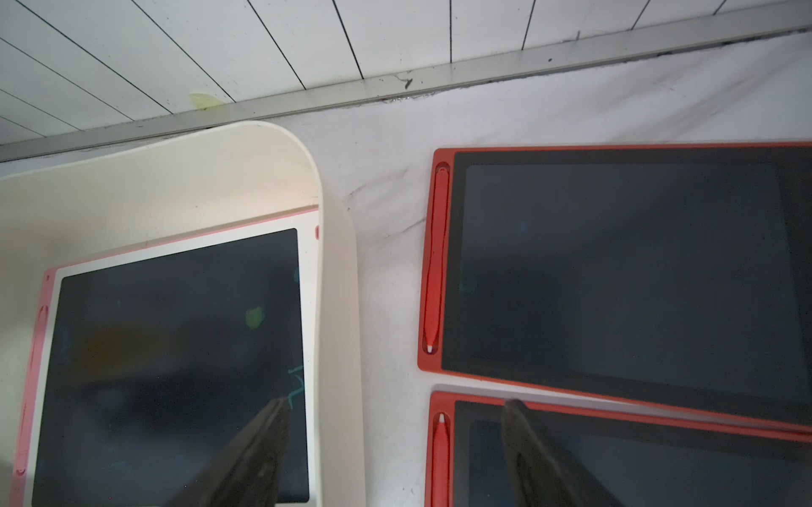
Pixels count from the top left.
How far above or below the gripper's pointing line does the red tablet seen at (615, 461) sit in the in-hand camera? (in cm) That's 7.1cm down, gripper frame.
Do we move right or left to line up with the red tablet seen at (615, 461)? right
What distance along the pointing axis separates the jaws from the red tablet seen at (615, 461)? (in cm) 2.7cm ahead.
